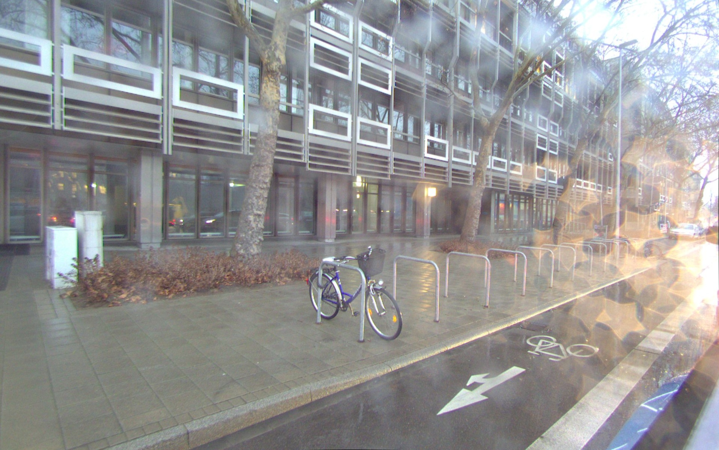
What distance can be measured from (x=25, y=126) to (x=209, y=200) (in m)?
17.8

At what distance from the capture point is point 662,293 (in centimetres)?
797

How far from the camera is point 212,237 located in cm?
1612

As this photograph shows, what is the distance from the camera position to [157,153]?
12.1 metres

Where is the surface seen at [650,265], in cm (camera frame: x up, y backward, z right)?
(-153, -1321, 1052)

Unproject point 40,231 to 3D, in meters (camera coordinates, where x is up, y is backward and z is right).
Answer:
(-0.34, -12.22, -10.32)

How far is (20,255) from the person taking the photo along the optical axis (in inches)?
374

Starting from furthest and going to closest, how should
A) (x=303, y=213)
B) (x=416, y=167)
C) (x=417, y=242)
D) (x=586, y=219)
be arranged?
(x=586, y=219), (x=303, y=213), (x=416, y=167), (x=417, y=242)

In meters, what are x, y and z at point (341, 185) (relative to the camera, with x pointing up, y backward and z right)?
(1.99, -21.74, -0.76)

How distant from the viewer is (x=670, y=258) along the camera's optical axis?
15.9m

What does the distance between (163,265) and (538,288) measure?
795 cm

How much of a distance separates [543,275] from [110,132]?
1225cm

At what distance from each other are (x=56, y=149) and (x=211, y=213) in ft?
47.5

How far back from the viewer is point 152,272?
22.5 feet

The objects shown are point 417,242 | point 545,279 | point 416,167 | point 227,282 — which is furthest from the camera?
point 416,167

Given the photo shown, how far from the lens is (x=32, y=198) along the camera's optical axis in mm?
12126

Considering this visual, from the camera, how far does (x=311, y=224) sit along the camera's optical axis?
23.4 meters

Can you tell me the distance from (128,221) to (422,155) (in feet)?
44.7

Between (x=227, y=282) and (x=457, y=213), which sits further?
(x=457, y=213)

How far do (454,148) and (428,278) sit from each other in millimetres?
18334

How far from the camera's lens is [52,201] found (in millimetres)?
12490

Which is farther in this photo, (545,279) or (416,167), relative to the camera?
(416,167)

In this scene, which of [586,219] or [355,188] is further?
[586,219]
